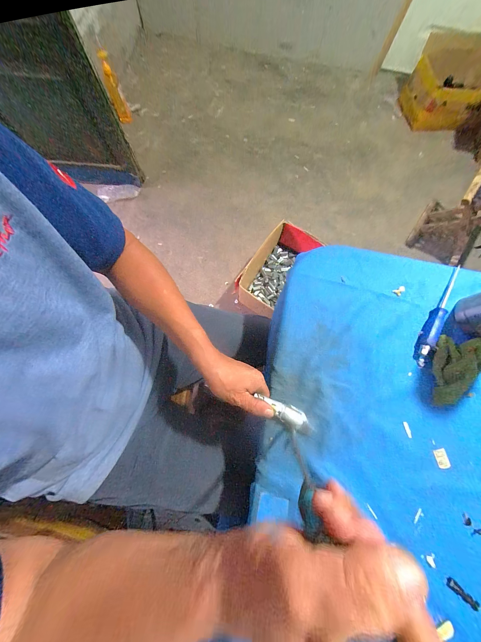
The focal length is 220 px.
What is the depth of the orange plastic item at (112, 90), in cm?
113.8
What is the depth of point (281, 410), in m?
0.32
